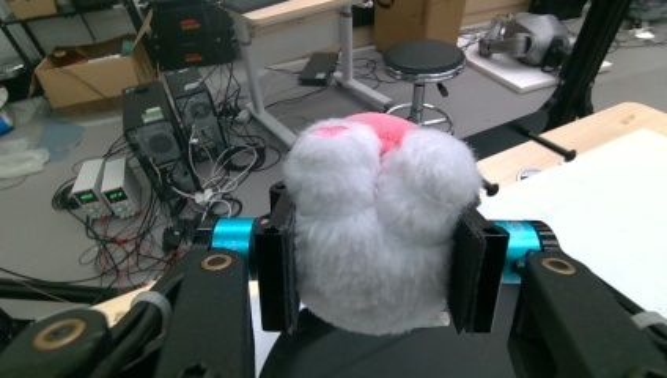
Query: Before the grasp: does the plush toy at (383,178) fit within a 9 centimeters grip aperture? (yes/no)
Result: Yes
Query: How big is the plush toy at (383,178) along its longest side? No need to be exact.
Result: Approximately 6 centimeters
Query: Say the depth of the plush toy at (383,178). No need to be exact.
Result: Approximately 8 centimeters
